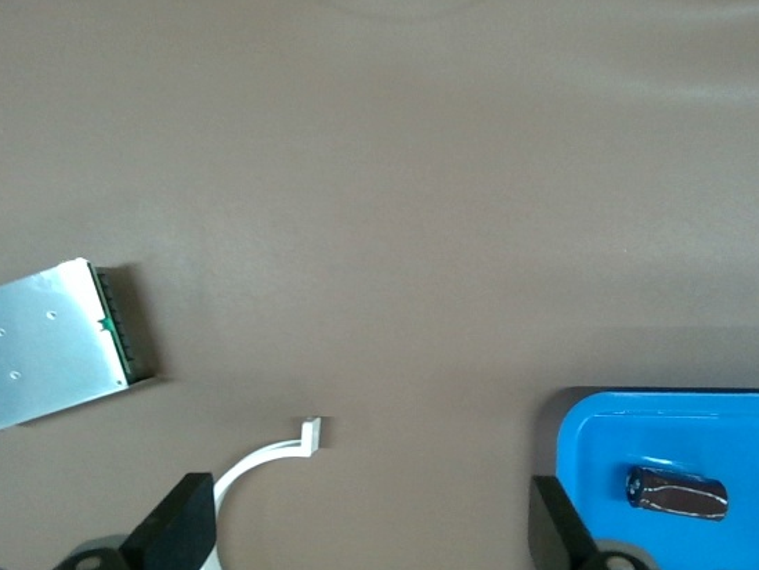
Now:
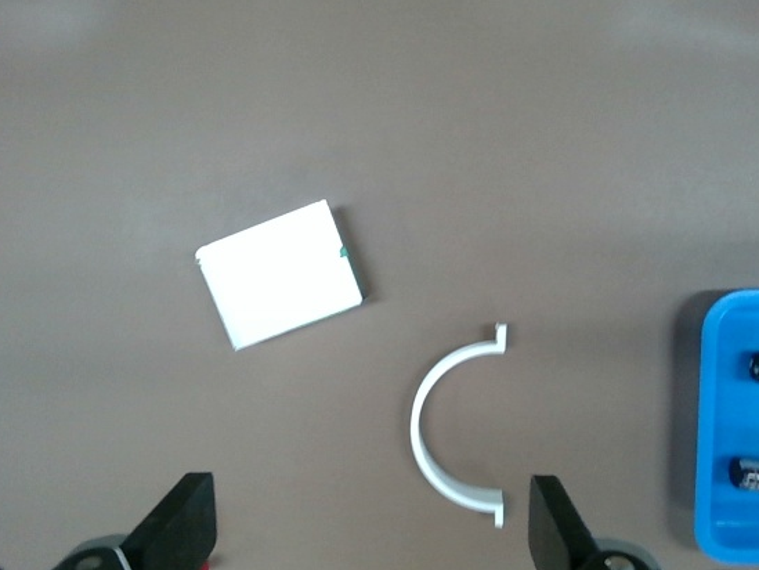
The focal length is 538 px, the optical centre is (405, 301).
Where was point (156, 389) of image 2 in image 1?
out of view
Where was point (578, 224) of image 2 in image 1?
[413, 297]
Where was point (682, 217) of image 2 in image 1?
[541, 294]
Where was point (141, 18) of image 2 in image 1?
out of view
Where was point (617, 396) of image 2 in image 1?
[461, 514]
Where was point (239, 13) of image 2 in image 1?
[10, 22]
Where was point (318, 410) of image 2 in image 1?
[92, 513]
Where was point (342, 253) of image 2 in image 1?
[104, 325]
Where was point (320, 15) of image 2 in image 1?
[107, 31]
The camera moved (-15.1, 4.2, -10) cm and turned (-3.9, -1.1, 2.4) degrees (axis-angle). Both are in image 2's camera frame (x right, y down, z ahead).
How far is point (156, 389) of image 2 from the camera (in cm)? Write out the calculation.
Match in image 1: out of view, so can't triangulate
Depth: about 55.5 cm
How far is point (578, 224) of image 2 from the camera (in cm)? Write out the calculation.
Match in image 1: (413, 297)
Lens distortion: small
Corrected for the turn = (413, 297) rotated by (3.9, 1.1, -2.4) degrees = (422, 260)
Shift in x = 422 - 578 = -156 px
Pixels from centre = 422 - 405 = 17 px
Depth = (focal length * move right - pixels from centre * move ahead) / shift = (538 * (-15.1) - 17 * (-10)) / (-156) = (-8123.8 - (-170)) / (-156) = -7953.8 / (-156) = 51.0 cm
